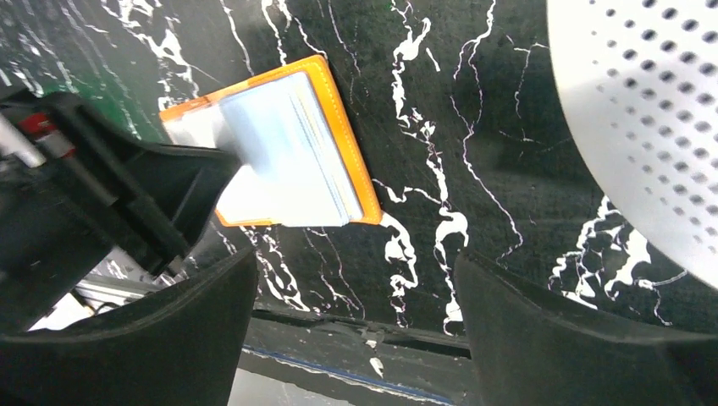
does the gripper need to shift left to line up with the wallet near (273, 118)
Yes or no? yes
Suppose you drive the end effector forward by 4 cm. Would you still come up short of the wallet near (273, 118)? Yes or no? yes
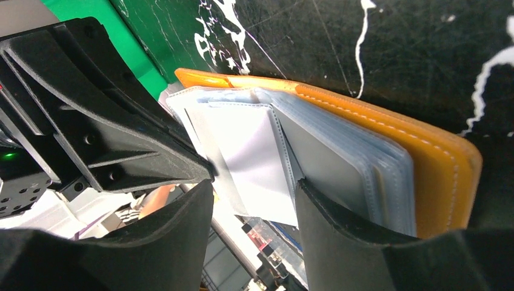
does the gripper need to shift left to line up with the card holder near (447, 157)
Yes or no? no
